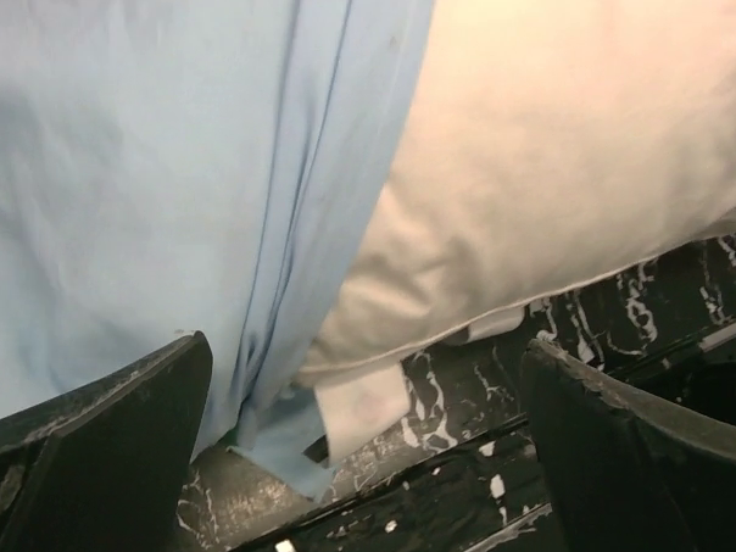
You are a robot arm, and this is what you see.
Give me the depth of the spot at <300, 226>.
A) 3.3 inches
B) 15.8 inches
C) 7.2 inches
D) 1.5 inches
C
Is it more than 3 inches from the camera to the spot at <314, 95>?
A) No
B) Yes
B
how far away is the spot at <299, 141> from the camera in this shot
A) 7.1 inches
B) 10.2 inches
A
